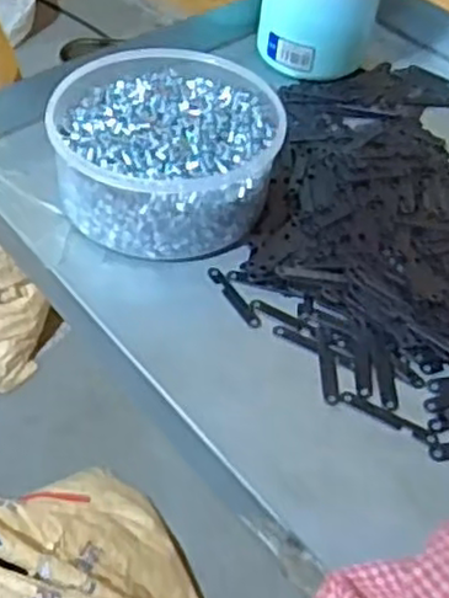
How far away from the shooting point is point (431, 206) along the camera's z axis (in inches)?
22.02

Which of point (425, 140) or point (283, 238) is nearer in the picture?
point (283, 238)

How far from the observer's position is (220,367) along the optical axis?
473 mm

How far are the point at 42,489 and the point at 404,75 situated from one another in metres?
0.85

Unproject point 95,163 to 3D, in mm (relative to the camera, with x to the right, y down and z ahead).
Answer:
(-79, -84, 505)

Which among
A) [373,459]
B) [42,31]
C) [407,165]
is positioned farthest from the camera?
[42,31]

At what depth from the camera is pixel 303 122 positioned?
24.93 inches

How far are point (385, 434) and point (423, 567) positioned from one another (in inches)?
4.33

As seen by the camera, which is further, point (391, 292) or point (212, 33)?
point (212, 33)

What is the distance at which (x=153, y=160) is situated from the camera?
511mm

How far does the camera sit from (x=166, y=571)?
1.18 meters

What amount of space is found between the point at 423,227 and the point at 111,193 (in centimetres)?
19.8

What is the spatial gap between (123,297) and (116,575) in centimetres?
69.9

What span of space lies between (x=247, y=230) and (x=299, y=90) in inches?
7.26

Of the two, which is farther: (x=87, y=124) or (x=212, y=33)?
(x=212, y=33)

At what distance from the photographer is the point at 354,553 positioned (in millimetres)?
412

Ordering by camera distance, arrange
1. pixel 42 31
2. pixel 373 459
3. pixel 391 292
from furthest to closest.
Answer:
1. pixel 42 31
2. pixel 391 292
3. pixel 373 459

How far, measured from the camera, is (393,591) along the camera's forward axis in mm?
346

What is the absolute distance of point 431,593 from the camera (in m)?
0.34

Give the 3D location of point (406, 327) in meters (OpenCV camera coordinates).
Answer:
(0.101, 0.015, 0.488)

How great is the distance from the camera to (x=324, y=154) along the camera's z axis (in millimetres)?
598

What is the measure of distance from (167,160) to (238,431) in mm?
172

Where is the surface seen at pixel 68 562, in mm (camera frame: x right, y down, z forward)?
(-193, 320, 1052)
